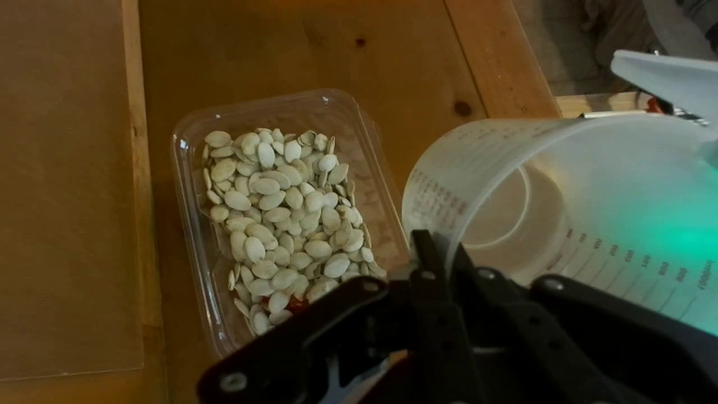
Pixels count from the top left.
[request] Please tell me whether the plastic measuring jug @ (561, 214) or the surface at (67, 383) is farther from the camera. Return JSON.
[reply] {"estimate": "plastic measuring jug @ (561, 214)"}
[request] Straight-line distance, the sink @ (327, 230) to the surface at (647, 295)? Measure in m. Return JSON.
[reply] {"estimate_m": null}
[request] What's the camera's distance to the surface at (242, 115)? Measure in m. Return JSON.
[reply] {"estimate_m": 0.299}
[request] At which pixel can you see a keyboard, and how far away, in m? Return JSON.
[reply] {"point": null, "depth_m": null}
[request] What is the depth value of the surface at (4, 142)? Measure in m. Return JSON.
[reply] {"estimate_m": 0.162}
